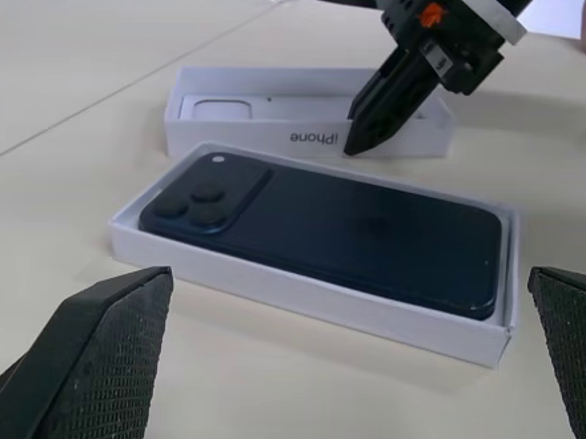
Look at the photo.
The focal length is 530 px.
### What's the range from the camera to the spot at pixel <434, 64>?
27.0 centimeters

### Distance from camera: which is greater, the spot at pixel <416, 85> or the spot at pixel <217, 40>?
the spot at pixel <217, 40>

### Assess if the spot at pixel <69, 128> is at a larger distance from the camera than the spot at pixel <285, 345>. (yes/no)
yes

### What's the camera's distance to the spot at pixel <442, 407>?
17.5 centimeters

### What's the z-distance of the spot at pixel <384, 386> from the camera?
18.2 centimeters

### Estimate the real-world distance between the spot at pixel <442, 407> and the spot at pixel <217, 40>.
43.1 centimeters

